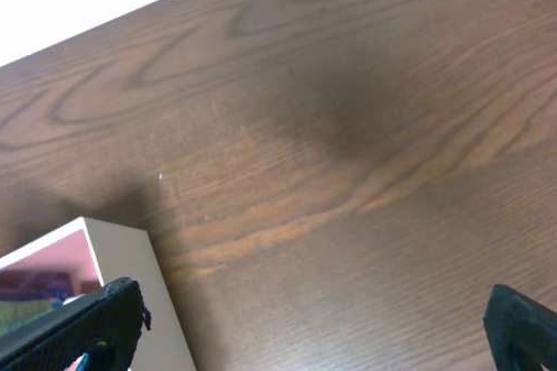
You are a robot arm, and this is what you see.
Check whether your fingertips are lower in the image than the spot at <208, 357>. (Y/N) N
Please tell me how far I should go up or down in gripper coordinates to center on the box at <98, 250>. 95 millimeters down
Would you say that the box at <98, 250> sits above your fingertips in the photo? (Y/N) Y
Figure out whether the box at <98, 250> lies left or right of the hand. left
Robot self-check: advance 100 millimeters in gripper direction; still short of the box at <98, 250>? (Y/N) Y
